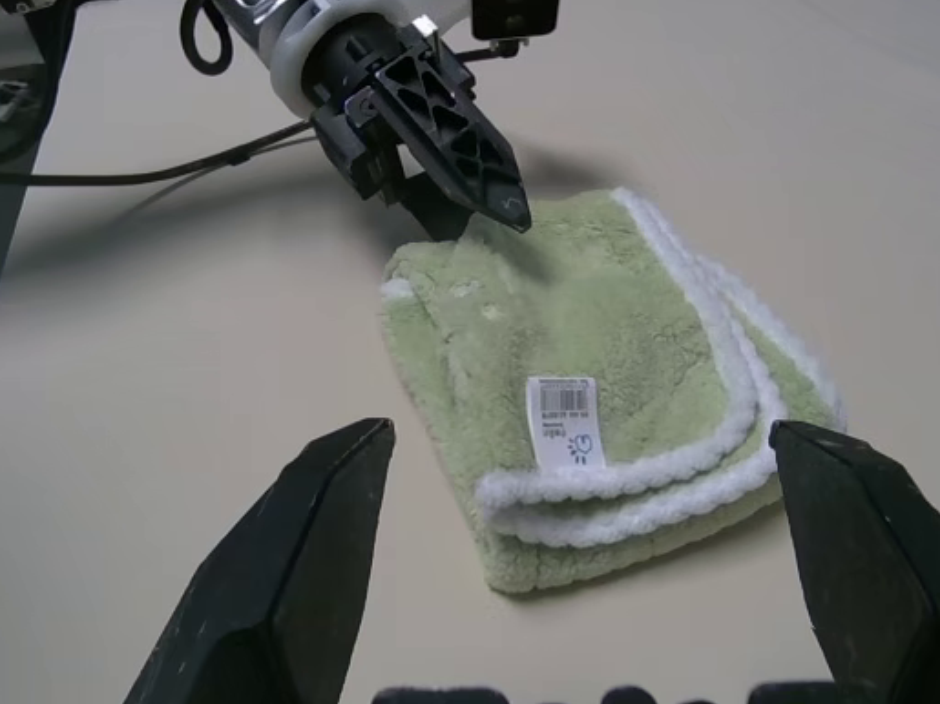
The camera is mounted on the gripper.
quick q: the towel seen at (605,312) or the barcode tag, which is smaller in real life? barcode tag
Which is it in the photo: is the barcode tag up or down from the towel seen at (605,312)? down
